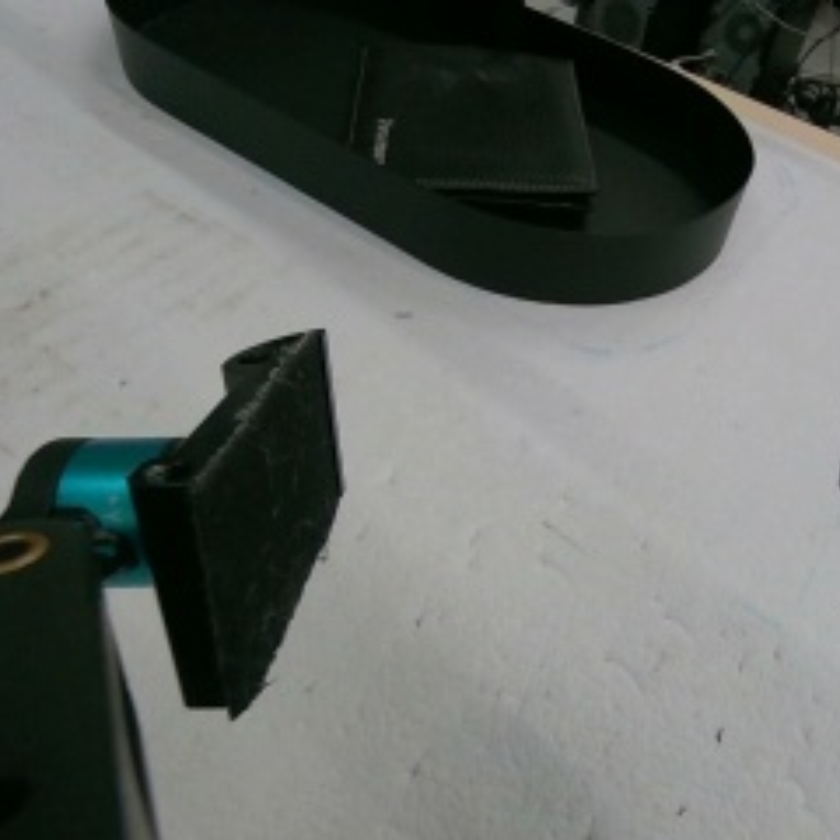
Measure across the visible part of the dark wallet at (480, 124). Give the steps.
True size ≈ 9.1 cm
Opposite edges: (360, 114), (586, 133)
Size in pixels = √((586 - 360)² + (133 - 114)²) = 227 px
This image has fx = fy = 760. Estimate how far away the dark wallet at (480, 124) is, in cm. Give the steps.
Distance = focal length × true size / size in pixels = 760 × 9.1 / 227 = 30.5 cm
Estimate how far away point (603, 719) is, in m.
0.168
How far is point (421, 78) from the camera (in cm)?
32.4
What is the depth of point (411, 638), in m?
0.174
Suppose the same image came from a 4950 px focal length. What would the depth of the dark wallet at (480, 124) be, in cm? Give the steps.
Distance = focal length × true size / size in pixels = 4950 × 9.1 / 227 = 198.4 cm
